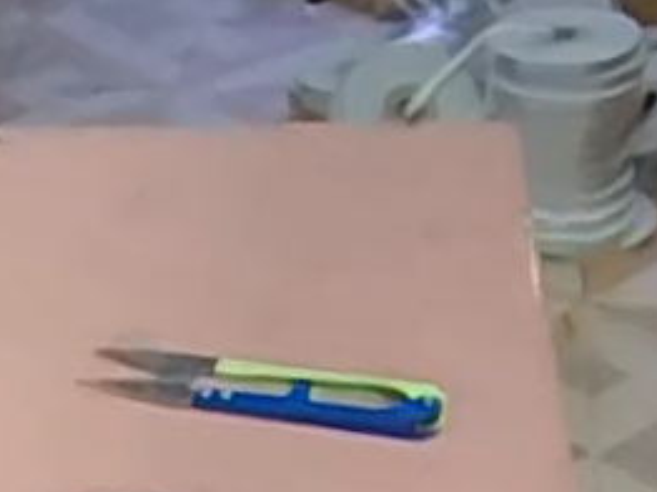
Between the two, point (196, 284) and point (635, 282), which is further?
point (635, 282)

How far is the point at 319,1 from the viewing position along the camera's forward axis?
272.5 cm

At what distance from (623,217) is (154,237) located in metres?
1.503

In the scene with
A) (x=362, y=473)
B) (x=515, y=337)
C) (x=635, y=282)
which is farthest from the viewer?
(x=635, y=282)

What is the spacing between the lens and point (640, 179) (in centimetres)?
203.3

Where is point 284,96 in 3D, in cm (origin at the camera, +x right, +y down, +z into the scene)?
(-6.5, -22.1, 232.1)

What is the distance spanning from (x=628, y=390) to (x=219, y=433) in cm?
131.5

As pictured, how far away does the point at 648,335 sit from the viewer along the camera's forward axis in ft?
6.049

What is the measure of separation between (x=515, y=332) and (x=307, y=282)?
0.075 meters

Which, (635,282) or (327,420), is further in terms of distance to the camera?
(635,282)

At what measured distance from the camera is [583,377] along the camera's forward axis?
5.780 feet

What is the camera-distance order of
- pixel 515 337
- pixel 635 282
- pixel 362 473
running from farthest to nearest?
1. pixel 635 282
2. pixel 515 337
3. pixel 362 473

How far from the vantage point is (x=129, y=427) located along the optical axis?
50.2 cm

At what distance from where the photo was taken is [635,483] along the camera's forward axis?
1608mm

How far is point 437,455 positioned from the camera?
1.579 ft

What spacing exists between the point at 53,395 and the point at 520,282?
17.0cm

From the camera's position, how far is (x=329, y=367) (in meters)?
0.519

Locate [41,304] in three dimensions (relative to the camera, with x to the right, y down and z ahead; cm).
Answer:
(-9.9, 2.0, 53.7)

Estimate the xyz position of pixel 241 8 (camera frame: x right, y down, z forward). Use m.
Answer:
(-0.149, -0.408, 2.695)

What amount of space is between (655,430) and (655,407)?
1.31 inches

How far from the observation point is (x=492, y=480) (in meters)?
0.465

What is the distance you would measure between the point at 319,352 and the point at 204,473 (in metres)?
0.066

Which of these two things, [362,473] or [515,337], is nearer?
[362,473]
